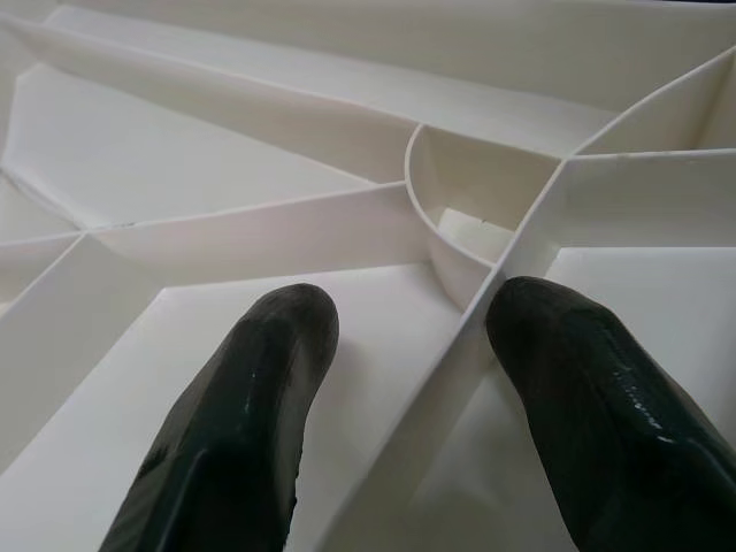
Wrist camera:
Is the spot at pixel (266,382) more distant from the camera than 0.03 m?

Yes.

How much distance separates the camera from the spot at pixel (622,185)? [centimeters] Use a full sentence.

The spot at pixel (622,185) lies at roughly 10.1 cm from the camera.

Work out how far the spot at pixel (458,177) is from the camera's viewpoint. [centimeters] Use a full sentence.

The z-distance from the camera to the spot at pixel (458,177) is 12.7 cm.

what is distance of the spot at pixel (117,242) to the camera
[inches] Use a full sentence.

The spot at pixel (117,242) appears at a camera distance of 6.1 in.

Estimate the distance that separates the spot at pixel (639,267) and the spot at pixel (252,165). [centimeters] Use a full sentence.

In the real scene, the spot at pixel (639,267) and the spot at pixel (252,165) are separated by 13.6 cm, point to point.

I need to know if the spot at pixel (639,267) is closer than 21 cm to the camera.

Yes.

